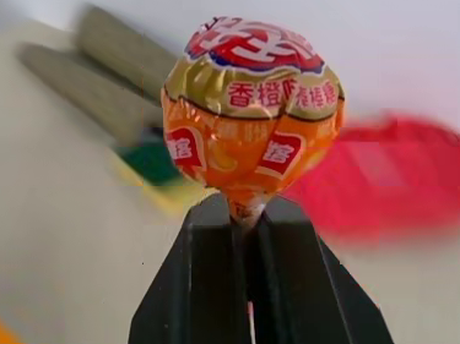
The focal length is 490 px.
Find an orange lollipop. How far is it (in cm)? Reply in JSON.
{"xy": [253, 118], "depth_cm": 7.4}
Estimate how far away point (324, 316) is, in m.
0.064
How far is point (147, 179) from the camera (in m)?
0.464
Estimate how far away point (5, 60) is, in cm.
77.8
